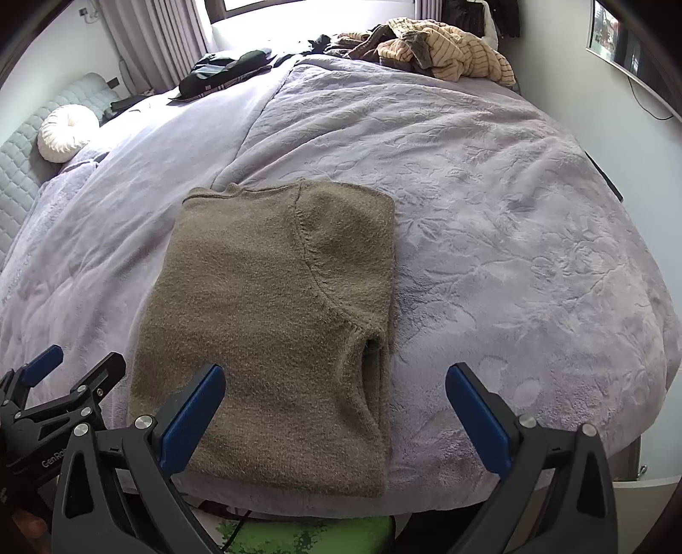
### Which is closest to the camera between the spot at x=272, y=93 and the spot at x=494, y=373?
spot at x=494, y=373

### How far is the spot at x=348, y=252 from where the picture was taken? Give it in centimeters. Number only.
20.5

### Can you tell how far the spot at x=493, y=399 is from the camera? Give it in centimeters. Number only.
7.5

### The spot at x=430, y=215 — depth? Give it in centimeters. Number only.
26.1

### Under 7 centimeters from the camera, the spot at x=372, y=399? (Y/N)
N.

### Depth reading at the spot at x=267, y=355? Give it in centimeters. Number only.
16.1

